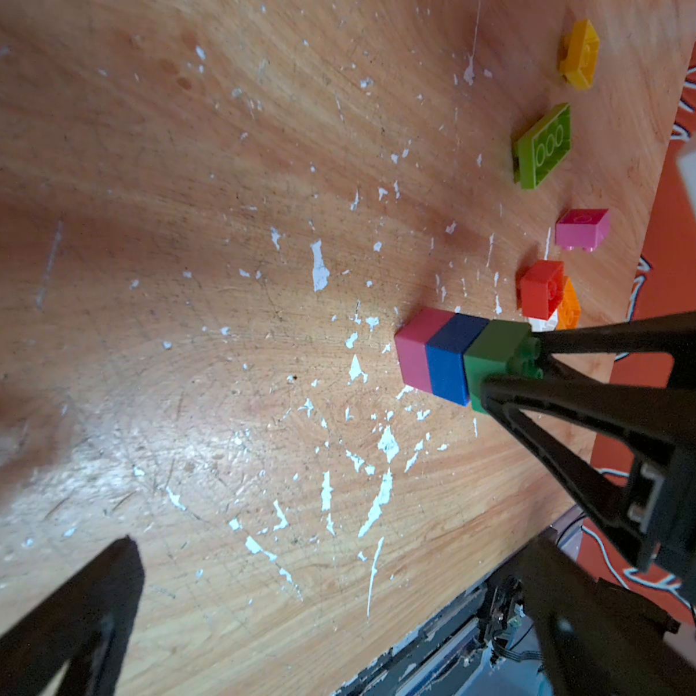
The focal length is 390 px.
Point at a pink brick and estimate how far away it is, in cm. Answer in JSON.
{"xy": [410, 339], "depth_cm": 20.2}
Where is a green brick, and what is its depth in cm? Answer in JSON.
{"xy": [503, 351], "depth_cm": 17.5}
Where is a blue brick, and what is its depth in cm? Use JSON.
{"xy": [453, 339], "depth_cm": 19.2}
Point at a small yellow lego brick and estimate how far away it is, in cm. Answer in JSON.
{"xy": [580, 42], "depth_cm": 27.0}
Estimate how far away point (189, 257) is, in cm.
12.6
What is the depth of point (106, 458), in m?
0.12
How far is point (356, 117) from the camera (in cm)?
16.2
